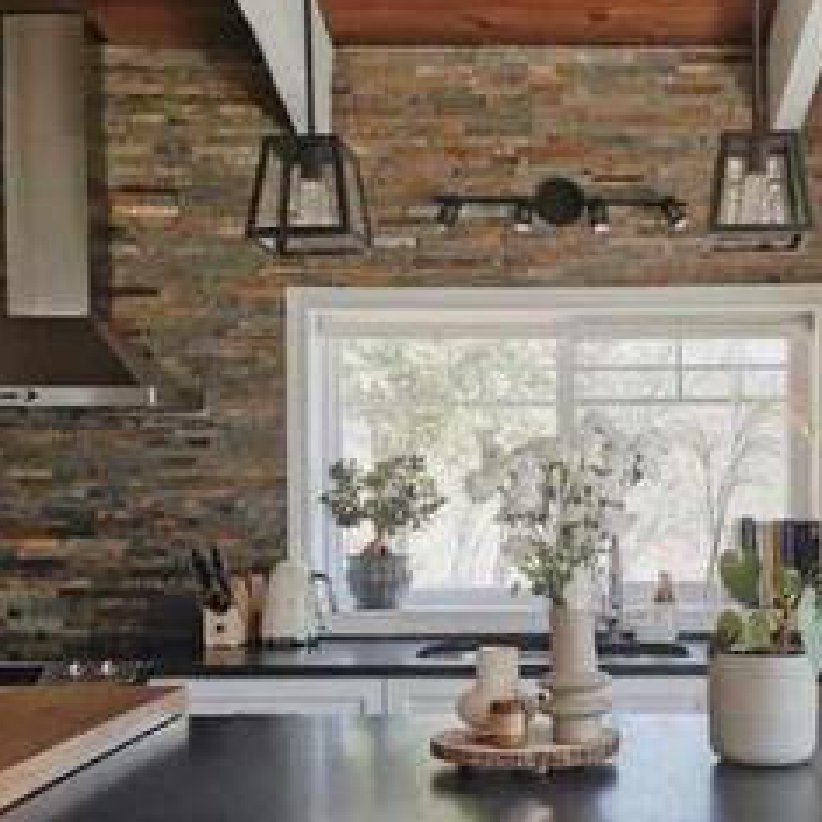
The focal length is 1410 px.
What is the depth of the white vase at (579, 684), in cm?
236.9
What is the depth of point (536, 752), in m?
2.262
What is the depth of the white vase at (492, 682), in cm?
240.4
